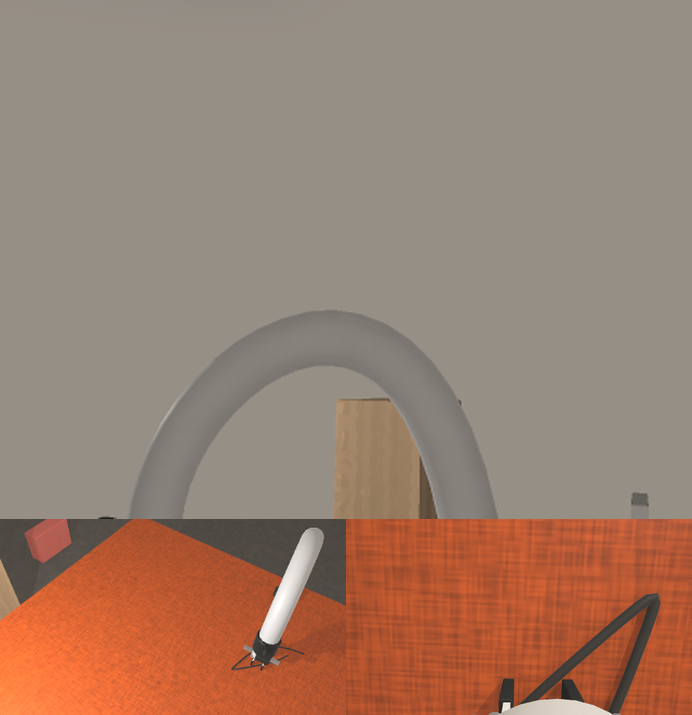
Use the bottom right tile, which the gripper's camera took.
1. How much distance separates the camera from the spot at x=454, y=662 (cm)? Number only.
13
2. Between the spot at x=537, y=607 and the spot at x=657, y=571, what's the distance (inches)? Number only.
3
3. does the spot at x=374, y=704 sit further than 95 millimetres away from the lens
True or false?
True
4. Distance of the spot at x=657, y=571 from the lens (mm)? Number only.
120
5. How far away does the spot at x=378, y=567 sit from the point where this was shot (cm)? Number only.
13
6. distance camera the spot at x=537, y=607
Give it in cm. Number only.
12
